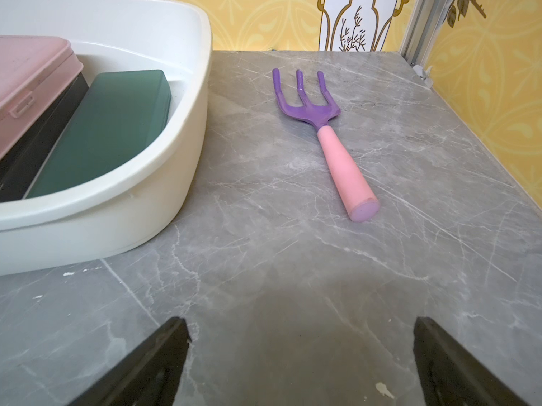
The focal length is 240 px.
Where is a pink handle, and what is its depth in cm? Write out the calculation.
Location: (359, 200)
Opposite edges: (333, 179), (357, 166)
Size in pixels = √((357 − 333)² + (179 − 166)²) = 27 px
Real size ≈ 2.3 cm
Depth = focal length × real size ÷ size in pixels = 240 × 2.3 ÷ 27 = 20.4 cm
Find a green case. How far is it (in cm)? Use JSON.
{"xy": [118, 121], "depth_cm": 21.7}
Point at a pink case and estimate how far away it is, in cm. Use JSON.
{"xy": [8, 75], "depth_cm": 19.7}
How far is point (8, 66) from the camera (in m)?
0.20
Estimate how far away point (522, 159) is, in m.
0.30
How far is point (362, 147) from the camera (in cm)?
26.7
